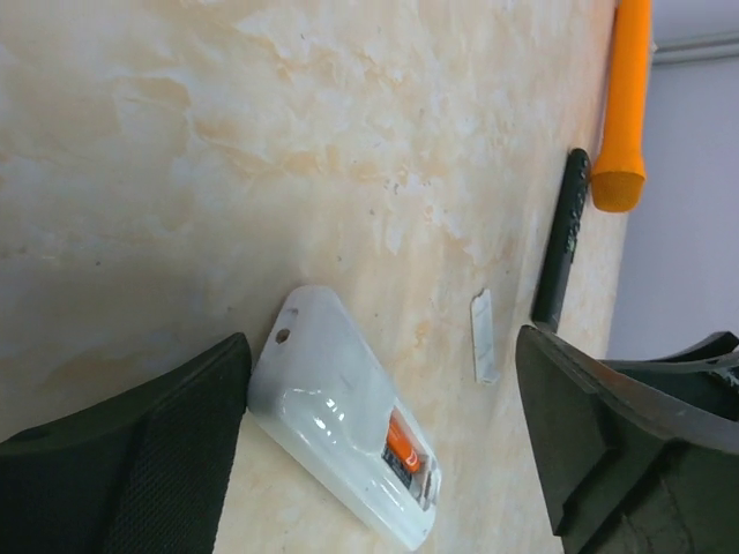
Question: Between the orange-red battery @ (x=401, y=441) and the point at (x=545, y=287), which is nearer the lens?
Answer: The orange-red battery @ (x=401, y=441).

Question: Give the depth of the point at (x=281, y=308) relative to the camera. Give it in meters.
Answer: Approximately 0.166 meters.

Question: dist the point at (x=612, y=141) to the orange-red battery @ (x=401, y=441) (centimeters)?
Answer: Approximately 39.2 centimeters.

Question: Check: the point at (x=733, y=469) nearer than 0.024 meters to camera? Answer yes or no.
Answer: No.

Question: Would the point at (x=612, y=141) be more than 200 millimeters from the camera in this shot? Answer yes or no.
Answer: Yes.

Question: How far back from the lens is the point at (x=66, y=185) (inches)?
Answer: Approximately 4.3 inches.

